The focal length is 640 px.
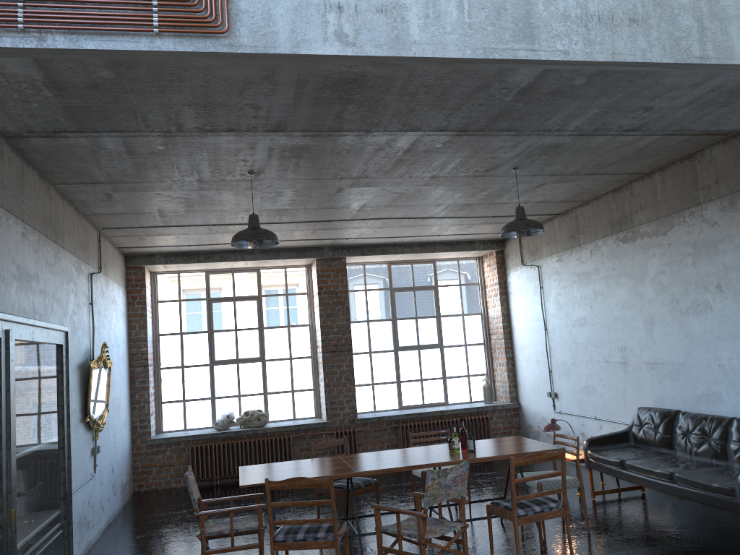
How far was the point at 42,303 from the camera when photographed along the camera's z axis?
594 cm

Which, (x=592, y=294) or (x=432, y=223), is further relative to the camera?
(x=432, y=223)

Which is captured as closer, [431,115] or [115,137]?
[431,115]

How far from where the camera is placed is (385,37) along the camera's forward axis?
323 centimetres

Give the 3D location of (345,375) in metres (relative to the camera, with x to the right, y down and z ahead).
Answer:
(-0.44, 1.73, 11.33)

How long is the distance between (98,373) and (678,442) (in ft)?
22.1

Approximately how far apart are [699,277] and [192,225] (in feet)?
21.0

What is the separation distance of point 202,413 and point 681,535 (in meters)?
8.05

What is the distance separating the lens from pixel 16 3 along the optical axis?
285 cm

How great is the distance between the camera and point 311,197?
25.8 feet

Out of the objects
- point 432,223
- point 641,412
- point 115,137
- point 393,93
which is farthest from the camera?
point 432,223

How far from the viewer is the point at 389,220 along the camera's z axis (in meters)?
9.56

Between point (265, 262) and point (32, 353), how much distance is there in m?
7.78

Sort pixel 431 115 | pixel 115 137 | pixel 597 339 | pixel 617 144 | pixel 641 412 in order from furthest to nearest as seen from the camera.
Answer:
pixel 597 339 → pixel 641 412 → pixel 617 144 → pixel 115 137 → pixel 431 115

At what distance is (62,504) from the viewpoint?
4204 mm

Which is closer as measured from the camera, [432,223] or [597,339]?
[597,339]

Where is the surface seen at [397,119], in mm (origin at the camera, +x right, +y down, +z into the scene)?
(174, -1013, 4111)

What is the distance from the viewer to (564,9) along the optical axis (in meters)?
3.46

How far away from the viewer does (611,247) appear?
8774 millimetres

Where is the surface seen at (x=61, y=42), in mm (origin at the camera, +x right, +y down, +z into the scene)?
(-1398, -1061, 2899)

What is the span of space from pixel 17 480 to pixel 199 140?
317cm

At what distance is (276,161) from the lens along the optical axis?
6327mm

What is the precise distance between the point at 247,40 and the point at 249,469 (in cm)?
455
